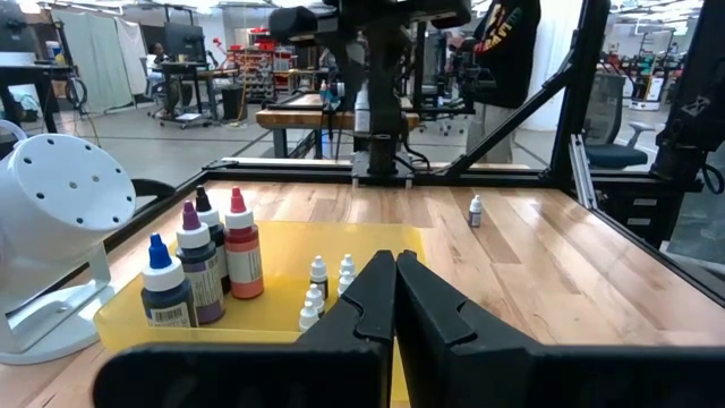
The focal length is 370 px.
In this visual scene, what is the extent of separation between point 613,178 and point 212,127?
454.6 centimetres

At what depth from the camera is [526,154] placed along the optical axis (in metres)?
2.923

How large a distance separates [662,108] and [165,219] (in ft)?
15.264

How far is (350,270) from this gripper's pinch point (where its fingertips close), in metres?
0.254

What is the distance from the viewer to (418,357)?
0.076 metres

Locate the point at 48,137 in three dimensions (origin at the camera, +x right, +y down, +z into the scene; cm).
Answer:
(-26.1, -5.8, 29.8)

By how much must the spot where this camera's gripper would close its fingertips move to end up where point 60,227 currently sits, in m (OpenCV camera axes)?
(-0.244, -0.004, 0.169)

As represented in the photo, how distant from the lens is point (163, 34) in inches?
166.79

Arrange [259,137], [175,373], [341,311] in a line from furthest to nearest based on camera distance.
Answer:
1. [259,137]
2. [341,311]
3. [175,373]

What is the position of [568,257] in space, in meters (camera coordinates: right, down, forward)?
(0.268, 0.066, 0.483)

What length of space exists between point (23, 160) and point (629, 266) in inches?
24.96

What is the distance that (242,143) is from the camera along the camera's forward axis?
3.774 meters

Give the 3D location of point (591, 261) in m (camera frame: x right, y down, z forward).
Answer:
(0.297, 0.070, 0.478)

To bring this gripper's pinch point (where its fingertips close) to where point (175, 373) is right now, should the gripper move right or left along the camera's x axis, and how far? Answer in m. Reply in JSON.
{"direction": "left", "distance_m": 0.028}

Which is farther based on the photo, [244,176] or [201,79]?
[201,79]

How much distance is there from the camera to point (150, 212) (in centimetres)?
58.5

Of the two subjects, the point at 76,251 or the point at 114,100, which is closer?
the point at 76,251

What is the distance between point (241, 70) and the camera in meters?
4.414

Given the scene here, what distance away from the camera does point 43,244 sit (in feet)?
0.936

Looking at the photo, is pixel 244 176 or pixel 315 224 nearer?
pixel 315 224

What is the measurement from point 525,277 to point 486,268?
45 millimetres

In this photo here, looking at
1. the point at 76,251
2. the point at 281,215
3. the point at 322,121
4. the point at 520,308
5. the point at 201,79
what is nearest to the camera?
the point at 76,251

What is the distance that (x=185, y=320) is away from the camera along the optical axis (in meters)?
0.281

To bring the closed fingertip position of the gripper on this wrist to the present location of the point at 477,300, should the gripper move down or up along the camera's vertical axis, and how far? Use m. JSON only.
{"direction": "down", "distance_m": 0.081}

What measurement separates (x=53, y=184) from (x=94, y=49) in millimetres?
4915

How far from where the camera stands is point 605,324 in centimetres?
36.1

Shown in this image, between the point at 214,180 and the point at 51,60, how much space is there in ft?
12.969
